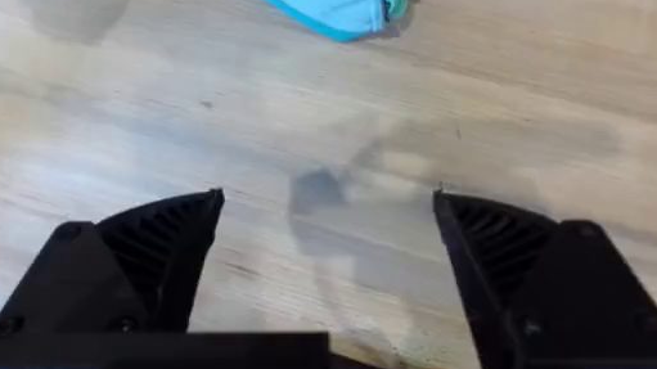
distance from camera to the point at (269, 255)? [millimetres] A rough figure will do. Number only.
395
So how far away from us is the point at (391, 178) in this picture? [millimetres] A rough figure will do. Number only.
375
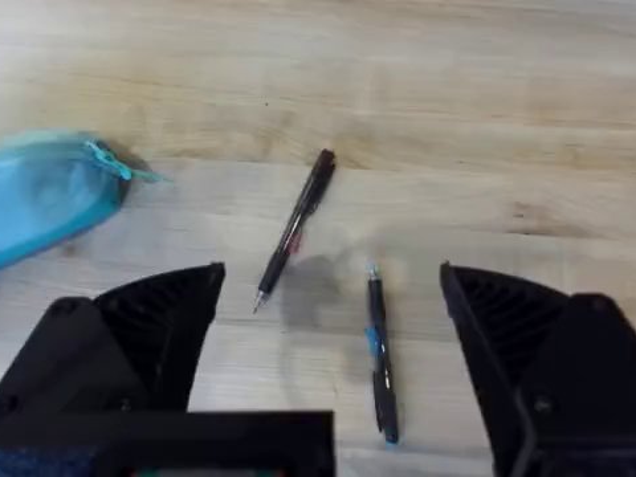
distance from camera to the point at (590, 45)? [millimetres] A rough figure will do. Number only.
400
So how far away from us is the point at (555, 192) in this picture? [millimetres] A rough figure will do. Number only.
393
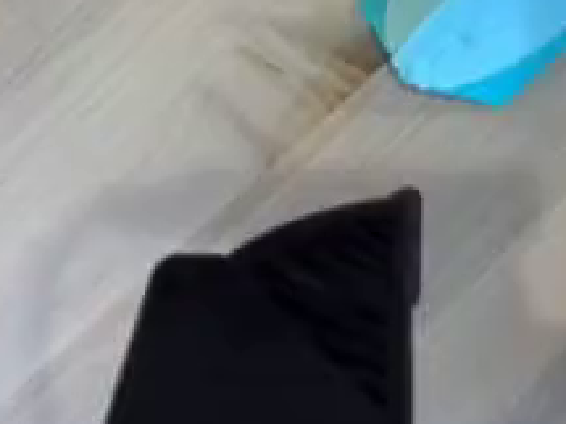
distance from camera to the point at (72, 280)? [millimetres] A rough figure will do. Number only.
397
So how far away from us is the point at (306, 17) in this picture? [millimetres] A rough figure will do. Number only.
400
